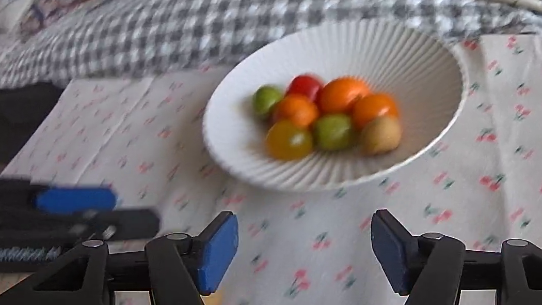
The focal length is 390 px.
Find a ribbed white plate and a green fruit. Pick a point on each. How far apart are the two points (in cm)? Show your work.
Ribbed white plate: pixel (397, 59), depth ≈ 34.1 cm
Green fruit: pixel (331, 129), depth ≈ 27.8 cm
Difference across the image ≈ 9.1 cm
Depth difference = 34.1 - 27.8 = 6.3 cm
Total distance = √(difference across the image² + depth difference²) = √(9.1² + 6.3²) = 11.1 cm
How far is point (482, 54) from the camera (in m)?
0.330
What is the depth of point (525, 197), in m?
0.226
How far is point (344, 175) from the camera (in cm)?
24.2
